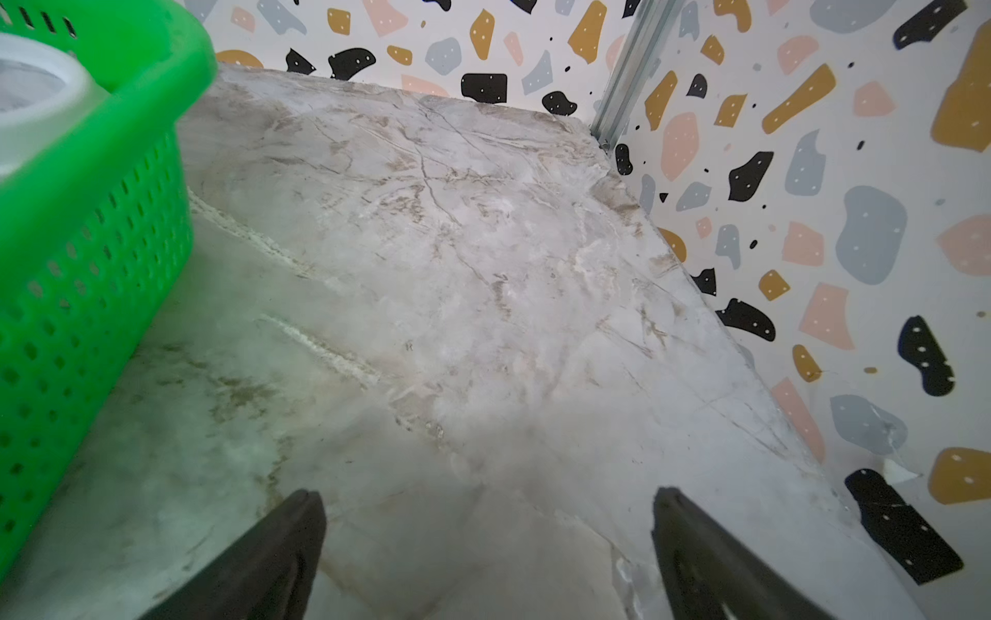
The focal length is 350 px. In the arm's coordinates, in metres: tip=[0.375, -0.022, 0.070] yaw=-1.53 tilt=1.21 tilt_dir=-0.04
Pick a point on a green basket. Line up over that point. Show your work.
Green basket: pixel (94, 207)
Where the gripper would land: (460, 549)
Error right in the picture ≈ -0.108 m
Error up in the picture ≈ 0.047 m
Picture right, in the arm's axes = (cos(yaw), sin(yaw)) = (cos(-1.53), sin(-1.53)) = (0.041, -0.999)
Picture up, in the arm's axes = (-sin(yaw), cos(yaw)) = (0.999, 0.041)
Move = error right × picture right + error up × picture up = -0.108 × (0.041, -0.999) + 0.047 × (0.999, 0.041) = (0.043, 0.110) m
Target = tip + move = (0.375, -0.022) + (0.043, 0.110) = (0.418, 0.088) m
Length of the move = √(0.043² + 0.110²) = 0.118 m
Lined up before moving (within 0.02 m)? 0.118 ≥ 0.02, so no
